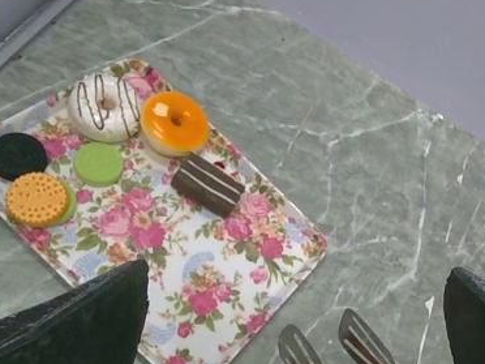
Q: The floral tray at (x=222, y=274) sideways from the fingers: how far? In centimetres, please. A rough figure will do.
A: Left 9 cm.
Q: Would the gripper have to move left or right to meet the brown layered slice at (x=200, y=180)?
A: Left.
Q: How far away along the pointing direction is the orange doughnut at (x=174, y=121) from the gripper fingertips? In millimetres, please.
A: 319 mm.
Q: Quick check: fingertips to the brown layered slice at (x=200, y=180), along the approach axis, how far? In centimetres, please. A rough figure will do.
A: 26 cm.
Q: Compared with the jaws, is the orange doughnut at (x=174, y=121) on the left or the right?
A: Left.
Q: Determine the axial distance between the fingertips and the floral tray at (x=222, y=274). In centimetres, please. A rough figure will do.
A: 19 cm.
